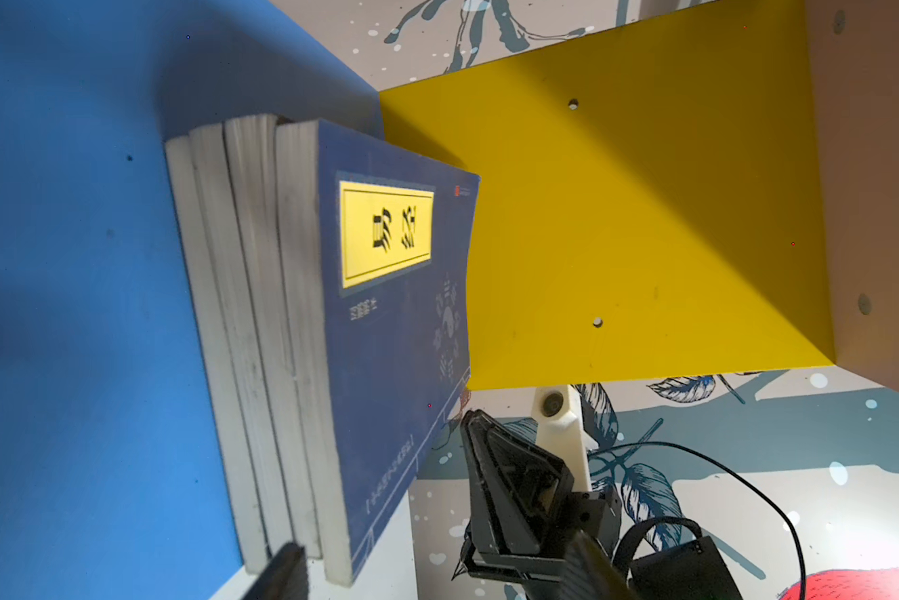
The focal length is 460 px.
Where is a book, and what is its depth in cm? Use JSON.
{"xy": [326, 224], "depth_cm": 12.7}
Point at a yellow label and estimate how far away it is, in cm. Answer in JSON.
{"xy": [385, 215], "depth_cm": 16.6}
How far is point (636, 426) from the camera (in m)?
0.62
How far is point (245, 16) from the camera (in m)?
0.18
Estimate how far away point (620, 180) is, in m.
0.28
